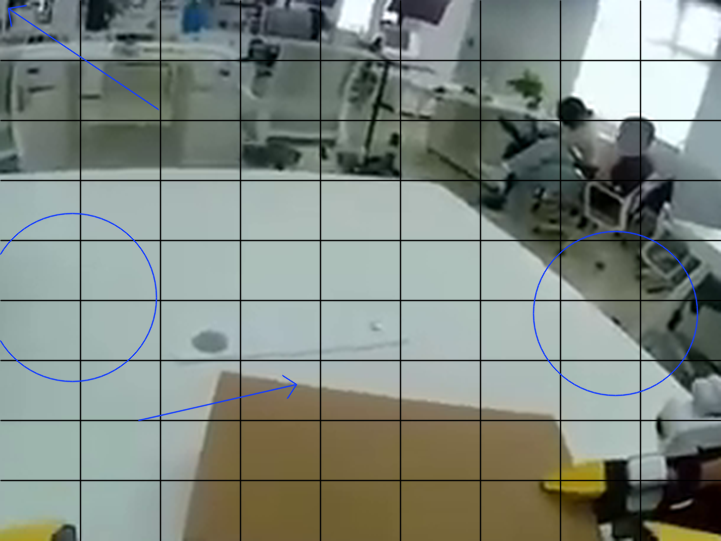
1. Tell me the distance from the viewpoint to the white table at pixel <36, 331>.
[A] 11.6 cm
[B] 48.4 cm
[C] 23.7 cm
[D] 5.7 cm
[B]
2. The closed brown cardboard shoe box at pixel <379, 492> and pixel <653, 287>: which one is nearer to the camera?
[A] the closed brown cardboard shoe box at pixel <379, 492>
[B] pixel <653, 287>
[A]
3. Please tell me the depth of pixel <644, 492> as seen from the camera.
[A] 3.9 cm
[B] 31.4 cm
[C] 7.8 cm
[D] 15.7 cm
[B]
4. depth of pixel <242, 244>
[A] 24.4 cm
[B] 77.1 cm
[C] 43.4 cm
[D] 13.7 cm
[B]
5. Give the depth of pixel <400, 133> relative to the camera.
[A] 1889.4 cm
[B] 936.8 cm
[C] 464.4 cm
[C]
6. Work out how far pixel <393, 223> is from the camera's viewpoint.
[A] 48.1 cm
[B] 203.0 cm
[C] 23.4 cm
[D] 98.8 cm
[D]
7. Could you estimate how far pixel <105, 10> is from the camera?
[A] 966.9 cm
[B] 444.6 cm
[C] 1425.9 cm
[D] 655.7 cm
[B]
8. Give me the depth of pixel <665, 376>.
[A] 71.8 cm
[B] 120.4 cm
[A]
